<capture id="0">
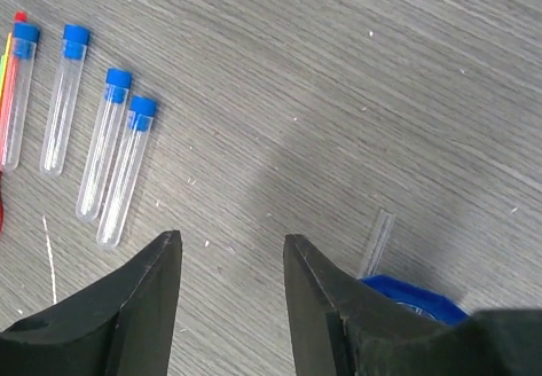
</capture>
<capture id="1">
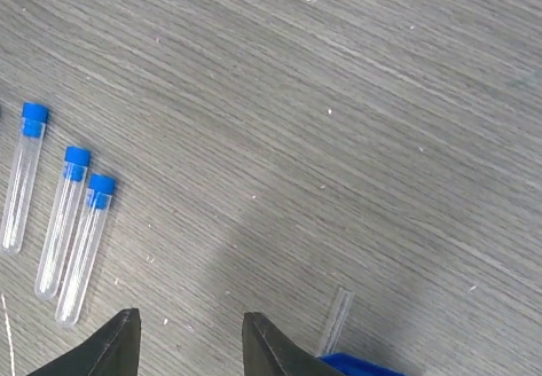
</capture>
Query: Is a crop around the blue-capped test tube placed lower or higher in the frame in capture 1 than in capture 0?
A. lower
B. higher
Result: A
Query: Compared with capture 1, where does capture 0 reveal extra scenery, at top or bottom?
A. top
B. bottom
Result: B
